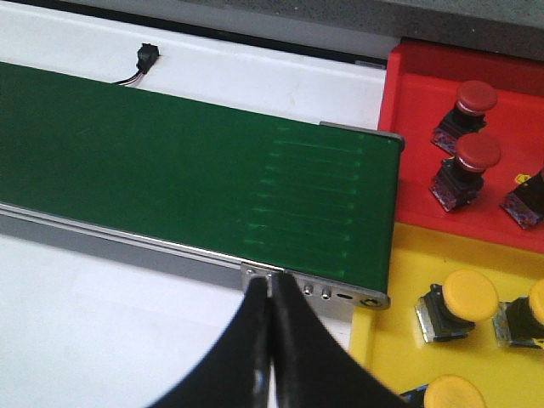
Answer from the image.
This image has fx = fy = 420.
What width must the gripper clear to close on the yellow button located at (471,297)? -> 3.7 cm
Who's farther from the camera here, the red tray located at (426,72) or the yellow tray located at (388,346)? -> the red tray
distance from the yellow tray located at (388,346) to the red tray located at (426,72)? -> 33.3 cm
